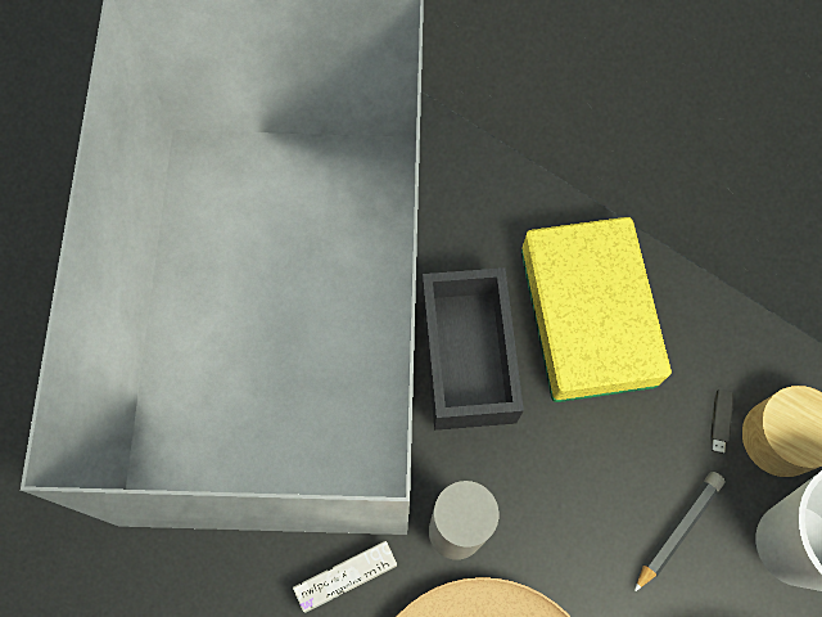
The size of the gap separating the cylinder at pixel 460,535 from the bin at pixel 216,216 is 1.3 cm.
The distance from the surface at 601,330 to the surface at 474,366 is 8.1 cm.
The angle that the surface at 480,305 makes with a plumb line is 90°.
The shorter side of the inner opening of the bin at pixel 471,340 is 3.9 cm.
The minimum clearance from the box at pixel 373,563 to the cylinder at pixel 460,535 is 2.4 cm.
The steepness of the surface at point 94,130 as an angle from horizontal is 90°.
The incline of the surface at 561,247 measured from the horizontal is 0°.
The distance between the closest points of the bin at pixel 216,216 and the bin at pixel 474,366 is 0.5 cm.
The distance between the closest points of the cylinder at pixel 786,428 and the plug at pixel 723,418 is 0.8 cm.
